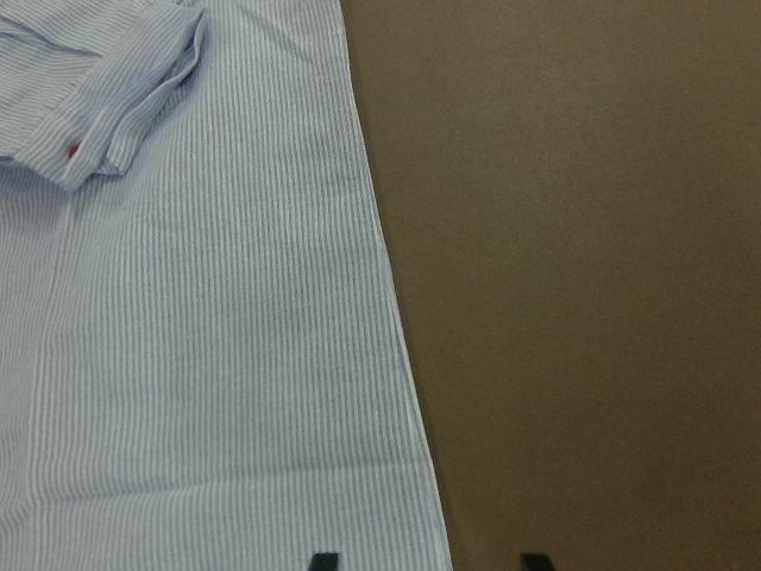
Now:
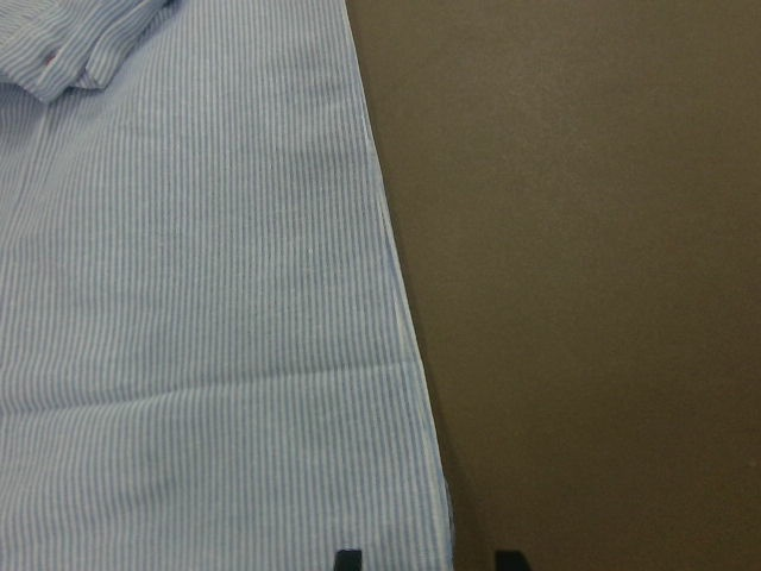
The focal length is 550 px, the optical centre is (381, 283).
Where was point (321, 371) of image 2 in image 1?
[339, 468]
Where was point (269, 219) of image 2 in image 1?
[286, 314]
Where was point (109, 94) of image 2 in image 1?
[130, 181]
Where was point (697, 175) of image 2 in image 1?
[689, 277]
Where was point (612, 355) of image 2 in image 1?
[608, 457]
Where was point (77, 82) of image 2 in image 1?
[99, 169]
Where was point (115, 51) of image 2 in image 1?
[133, 136]
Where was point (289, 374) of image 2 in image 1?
[310, 469]
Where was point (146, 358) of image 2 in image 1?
[178, 450]
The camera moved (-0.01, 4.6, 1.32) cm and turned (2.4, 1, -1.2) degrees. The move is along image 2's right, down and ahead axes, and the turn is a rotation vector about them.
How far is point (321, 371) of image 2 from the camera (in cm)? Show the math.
Same point in image 1: (339, 468)
Lens distortion: small
With the camera's turn undone = (339, 468) rotated by (-2.4, -1, 1.2) degrees = (324, 493)
Disparity in y = 493 - 371 = 122 px
Pixels from centre = 493 - 283 = 210 px
Depth = (focal length · move down - pixels from centre · move ahead) / disparity = (550 · 4.6 - 210 · 1.32) / 122 = (2530 - 277.2) / 122 = 2252.8 / 122 = 18.5 cm
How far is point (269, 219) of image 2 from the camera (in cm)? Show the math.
Same point in image 1: (286, 314)
Lens distortion: small
With the camera's turn undone = (286, 314) rotated by (-2.4, -1, 1.2) degrees = (275, 335)
Disparity in y = 335 - 219 = 116 px
Pixels from centre = 335 - 283 = 52 px
Depth = (focal length · move down - pixels from centre · move ahead) / disparity = (550 · 4.6 - 52 · 1.32) / 116 = (2530 - 68.64) / 116 = 2461.36 / 116 = 21.2 cm
